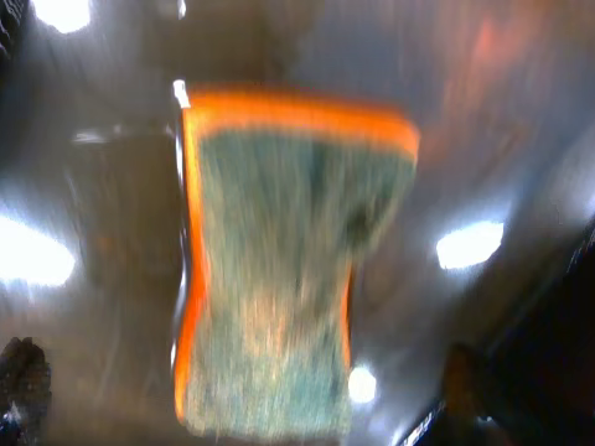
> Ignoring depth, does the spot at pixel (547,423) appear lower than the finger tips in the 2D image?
Yes.
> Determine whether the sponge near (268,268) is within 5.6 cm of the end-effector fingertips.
Yes.
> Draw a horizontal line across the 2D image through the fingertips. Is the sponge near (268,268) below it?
No.
